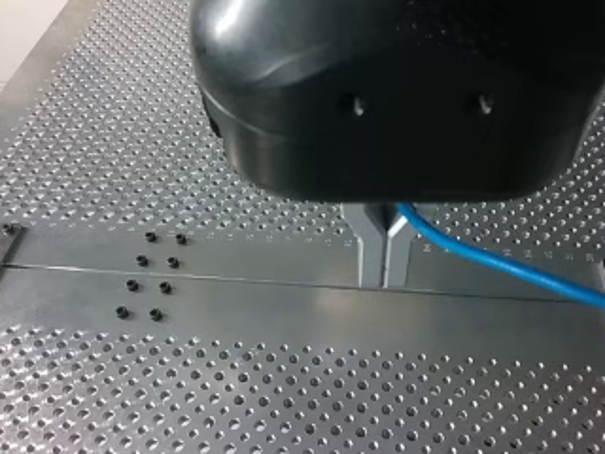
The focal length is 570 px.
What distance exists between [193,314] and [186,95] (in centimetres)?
33.6

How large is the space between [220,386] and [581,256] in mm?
368

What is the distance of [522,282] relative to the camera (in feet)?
1.76

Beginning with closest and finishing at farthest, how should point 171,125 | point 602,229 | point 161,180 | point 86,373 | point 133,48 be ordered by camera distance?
1. point 86,373
2. point 602,229
3. point 161,180
4. point 171,125
5. point 133,48

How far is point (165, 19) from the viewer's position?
0.87 meters

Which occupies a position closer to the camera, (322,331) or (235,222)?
(322,331)

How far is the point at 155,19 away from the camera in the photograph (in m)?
0.87

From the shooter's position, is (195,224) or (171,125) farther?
(171,125)

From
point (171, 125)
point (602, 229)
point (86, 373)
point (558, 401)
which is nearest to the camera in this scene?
point (558, 401)

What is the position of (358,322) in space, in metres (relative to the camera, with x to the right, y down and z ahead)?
(0.050, 0.086, 0.512)

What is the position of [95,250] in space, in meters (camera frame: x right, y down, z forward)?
(-0.202, 0.023, 0.579)

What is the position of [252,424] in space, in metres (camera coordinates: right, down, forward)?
(-0.039, 0.156, 0.452)

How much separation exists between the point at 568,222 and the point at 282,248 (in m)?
0.30

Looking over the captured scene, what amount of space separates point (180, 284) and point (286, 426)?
0.17 meters

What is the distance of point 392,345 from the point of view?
49.4 centimetres

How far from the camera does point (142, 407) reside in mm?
466

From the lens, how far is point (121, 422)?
45.8cm

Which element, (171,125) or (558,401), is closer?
(558,401)

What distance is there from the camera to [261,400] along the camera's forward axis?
0.47m

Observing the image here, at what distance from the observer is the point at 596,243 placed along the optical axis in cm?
56.5

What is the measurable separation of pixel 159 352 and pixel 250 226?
0.527ft

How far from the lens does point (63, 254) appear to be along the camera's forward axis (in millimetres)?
576

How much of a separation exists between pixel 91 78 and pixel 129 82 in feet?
0.17
